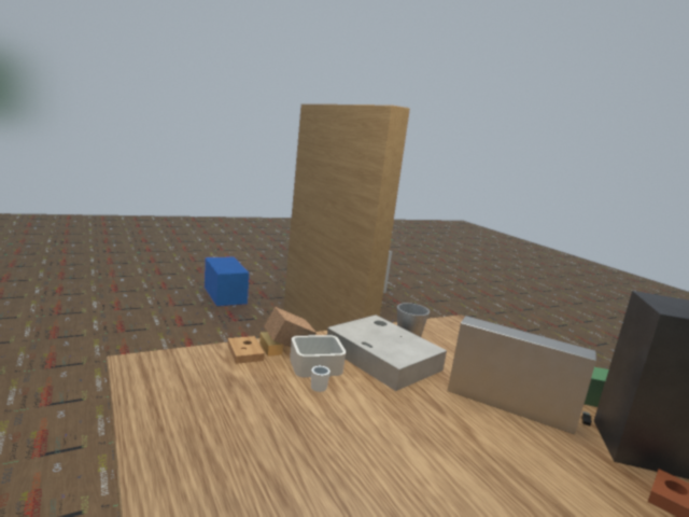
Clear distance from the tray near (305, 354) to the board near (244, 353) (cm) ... 5
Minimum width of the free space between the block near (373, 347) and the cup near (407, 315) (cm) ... 2
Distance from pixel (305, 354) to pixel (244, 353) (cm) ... 12
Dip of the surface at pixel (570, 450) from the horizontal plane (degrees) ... 0
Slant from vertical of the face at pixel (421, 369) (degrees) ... 0
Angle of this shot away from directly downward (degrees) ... 75
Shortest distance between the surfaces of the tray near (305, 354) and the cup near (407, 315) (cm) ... 18
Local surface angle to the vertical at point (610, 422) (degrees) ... 0
